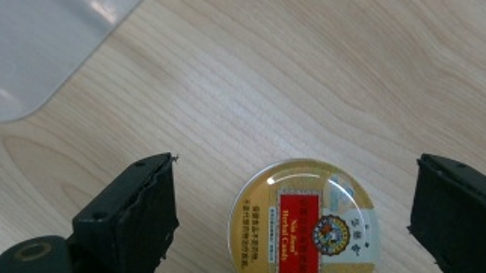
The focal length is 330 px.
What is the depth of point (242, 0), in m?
0.184
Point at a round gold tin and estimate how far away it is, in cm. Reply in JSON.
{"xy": [304, 236], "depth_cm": 14.8}
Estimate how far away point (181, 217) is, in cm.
16.8
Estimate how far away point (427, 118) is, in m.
0.184
